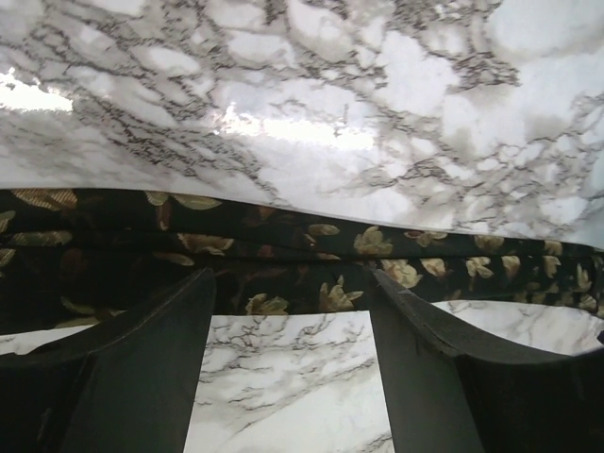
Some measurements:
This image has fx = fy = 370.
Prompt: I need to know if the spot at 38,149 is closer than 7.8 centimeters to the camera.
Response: no

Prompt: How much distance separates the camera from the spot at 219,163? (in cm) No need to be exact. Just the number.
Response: 17

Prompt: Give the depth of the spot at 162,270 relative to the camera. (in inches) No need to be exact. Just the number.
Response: 7

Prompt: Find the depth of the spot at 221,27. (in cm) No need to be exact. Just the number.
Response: 16

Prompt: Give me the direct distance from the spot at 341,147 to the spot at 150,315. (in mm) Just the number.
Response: 141

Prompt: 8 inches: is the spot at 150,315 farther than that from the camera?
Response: no

